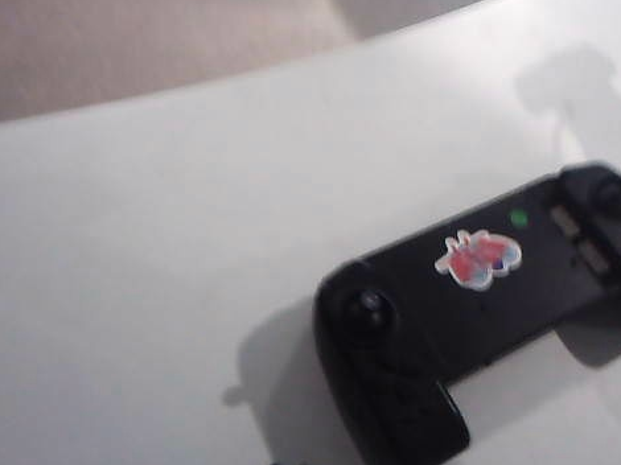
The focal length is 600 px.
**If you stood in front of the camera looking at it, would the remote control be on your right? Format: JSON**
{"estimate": "no"}

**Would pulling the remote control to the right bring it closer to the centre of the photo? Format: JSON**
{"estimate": "no"}

